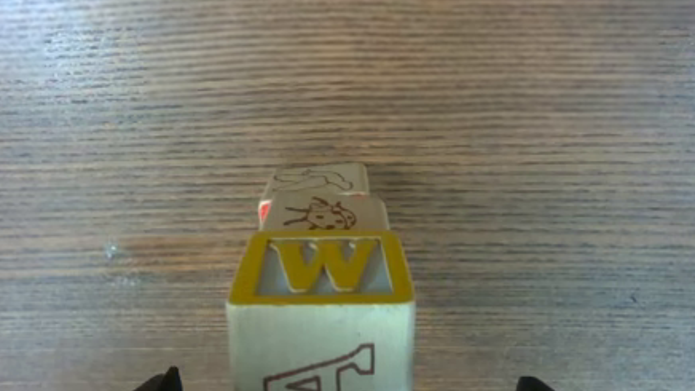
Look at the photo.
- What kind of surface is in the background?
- A brown wood-grain surface
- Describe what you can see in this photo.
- Three pale toy blocks are lined up or stacked one behind another on a brown wood-grain surface, seen from above. The nearest has a yellow-framed letter W on top and a brown outlined letter on its front, while the one behind it shows a drawing of an insect. Dark tips, probably of a gripper, peek in at the bottom edge on both sides.
- From where this photo was taken, how far away is the spot at [568, 110]? Round it.
- 16 cm
- Which is the more faraway one, the spot at [53, 329] or the tower at [318, 348]?
- the spot at [53, 329]
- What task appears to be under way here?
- A gripper seems to be stacking or picking up toy letter blocks.
